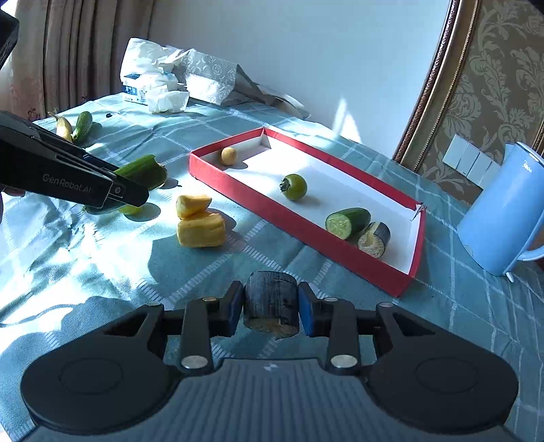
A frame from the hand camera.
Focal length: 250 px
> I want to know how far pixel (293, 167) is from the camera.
40.8 cm from the camera.
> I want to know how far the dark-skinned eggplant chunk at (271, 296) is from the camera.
12.7 cm from the camera.
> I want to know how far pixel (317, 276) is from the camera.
25.3 cm from the camera.
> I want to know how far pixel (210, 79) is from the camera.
55.9 cm from the camera.
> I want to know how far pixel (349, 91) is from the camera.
67.6 cm from the camera.
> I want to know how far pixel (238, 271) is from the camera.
23.8 cm from the camera.
